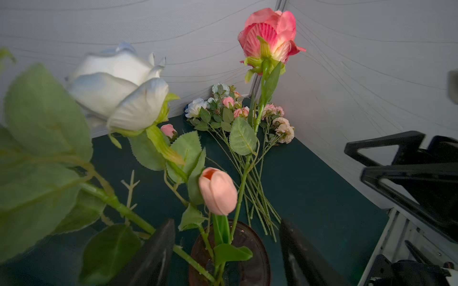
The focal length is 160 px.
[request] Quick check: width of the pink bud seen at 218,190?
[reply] 3.0 centimetres.
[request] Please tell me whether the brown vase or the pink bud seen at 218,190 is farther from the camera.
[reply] The brown vase.
